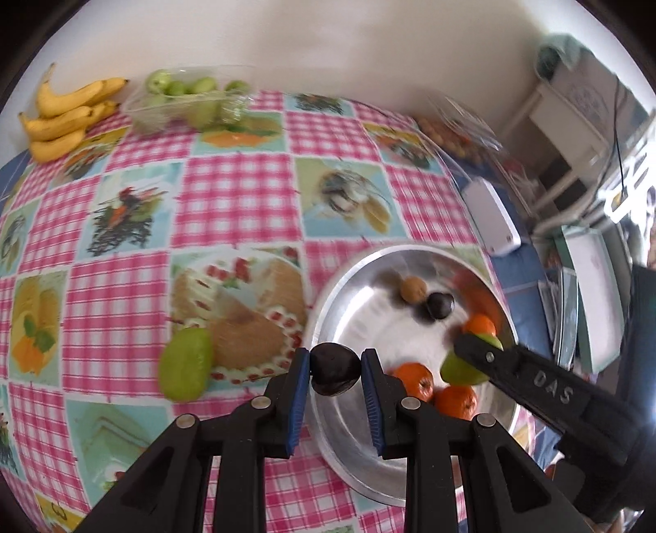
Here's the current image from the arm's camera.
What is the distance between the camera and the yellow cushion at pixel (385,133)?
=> yellow cushion not visible
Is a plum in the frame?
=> yep
